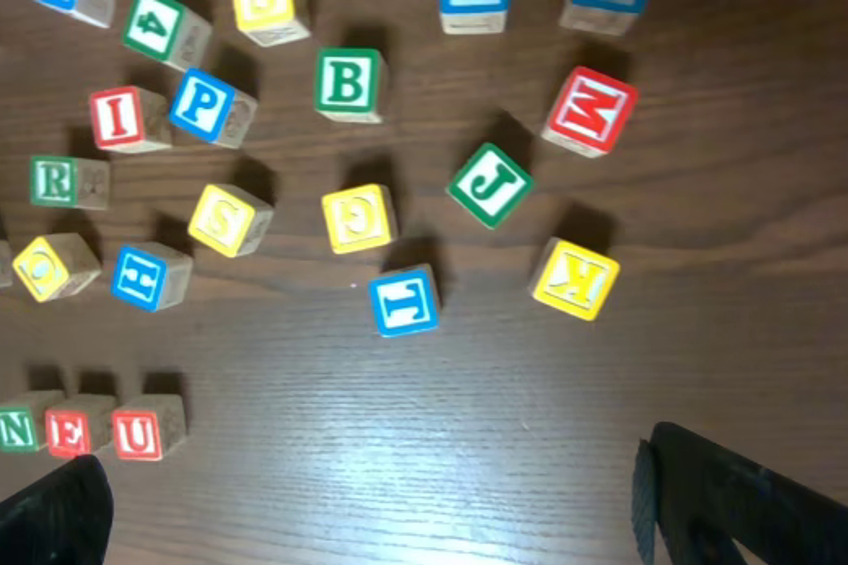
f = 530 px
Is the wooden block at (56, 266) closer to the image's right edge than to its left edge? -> No
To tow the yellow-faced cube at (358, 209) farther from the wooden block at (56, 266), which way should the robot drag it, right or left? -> Right
